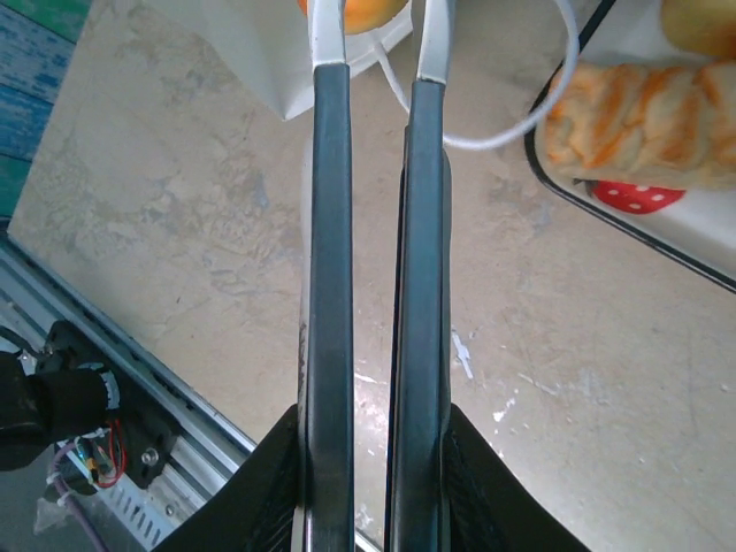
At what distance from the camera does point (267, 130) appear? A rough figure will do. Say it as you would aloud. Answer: three hundred eighty-five millimetres
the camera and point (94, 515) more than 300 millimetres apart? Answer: yes
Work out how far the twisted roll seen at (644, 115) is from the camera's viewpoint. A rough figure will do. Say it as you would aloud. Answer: two hundred twenty-six millimetres
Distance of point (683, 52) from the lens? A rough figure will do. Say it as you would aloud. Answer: two hundred fifty-eight millimetres
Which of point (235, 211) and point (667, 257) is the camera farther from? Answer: point (235, 211)
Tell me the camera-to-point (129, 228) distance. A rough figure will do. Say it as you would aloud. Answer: four hundred forty-four millimetres
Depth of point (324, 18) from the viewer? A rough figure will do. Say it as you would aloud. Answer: ninety-two millimetres
